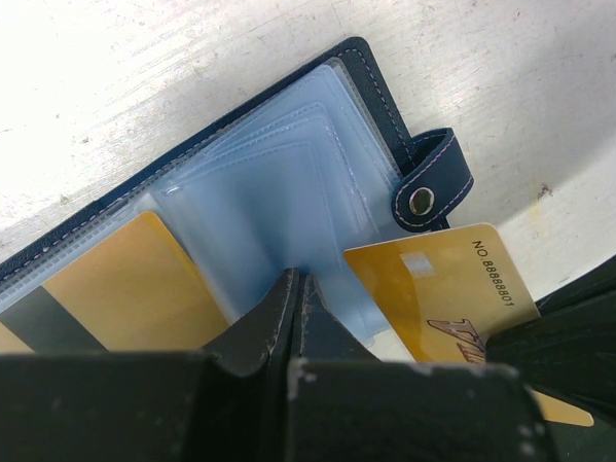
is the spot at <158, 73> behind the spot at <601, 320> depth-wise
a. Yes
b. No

a

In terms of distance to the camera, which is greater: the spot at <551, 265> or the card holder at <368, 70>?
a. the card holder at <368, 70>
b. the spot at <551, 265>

b

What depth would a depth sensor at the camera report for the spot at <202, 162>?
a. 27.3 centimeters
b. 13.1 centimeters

b

